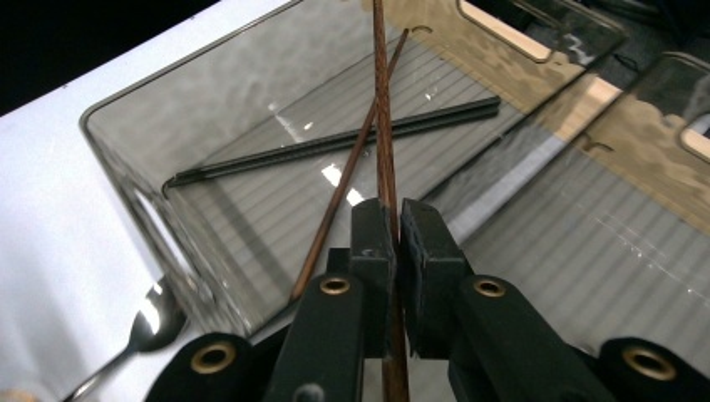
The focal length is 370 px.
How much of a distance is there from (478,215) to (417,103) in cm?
10.0

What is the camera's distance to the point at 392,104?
0.914 ft

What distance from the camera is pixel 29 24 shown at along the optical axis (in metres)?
0.334

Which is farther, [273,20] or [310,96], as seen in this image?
[310,96]

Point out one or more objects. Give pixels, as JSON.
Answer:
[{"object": "brown wooden chopstick", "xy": [384, 126]}]

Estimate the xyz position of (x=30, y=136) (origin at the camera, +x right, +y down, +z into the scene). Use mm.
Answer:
(-258, -51, 288)

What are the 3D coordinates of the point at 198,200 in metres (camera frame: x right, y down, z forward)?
(-0.107, -0.001, 0.250)

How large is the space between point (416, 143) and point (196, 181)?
0.515ft

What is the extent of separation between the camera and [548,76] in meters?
0.250

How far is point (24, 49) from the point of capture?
0.331 m

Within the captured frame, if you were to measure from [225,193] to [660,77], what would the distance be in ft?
0.886

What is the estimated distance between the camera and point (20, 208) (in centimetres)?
25.7

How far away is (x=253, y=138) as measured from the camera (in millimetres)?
272

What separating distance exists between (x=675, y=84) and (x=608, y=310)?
12.9 centimetres

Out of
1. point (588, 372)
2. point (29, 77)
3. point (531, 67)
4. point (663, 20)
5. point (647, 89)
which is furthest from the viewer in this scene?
point (663, 20)

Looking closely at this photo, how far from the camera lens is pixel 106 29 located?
1.160 ft

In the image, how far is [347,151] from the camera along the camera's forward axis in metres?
0.260

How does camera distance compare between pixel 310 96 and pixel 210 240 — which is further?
pixel 310 96
